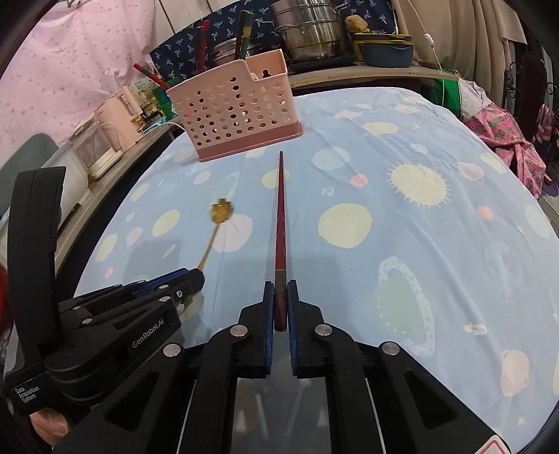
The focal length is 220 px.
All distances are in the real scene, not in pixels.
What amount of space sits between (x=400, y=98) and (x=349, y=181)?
343mm

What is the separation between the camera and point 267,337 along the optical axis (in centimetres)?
7.8

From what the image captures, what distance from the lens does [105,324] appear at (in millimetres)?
68

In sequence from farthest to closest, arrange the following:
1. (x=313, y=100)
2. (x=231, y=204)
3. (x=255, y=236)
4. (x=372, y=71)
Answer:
(x=372, y=71), (x=313, y=100), (x=231, y=204), (x=255, y=236)

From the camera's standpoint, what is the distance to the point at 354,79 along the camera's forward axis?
1.783 ft

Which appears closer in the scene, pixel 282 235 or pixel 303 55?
pixel 282 235

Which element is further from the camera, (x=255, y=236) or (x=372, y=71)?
(x=372, y=71)

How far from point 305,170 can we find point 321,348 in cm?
20.6

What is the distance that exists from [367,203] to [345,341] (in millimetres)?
143

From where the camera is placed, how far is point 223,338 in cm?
7.2

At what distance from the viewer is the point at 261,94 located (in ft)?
0.86

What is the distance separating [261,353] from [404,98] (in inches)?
20.68

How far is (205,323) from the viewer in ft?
0.50

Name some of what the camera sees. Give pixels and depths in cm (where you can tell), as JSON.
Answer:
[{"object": "kettle", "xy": [116, 111], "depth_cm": 54.2}, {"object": "basket pots", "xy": [307, 29]}]

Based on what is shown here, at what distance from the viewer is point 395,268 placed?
0.451 feet

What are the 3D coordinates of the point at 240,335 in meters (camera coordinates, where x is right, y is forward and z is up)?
(-0.015, 0.074, -0.038)

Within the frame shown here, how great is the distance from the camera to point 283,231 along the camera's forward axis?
0.18 m

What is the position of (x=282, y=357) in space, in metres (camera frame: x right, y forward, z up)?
(0.001, 0.121, -0.077)
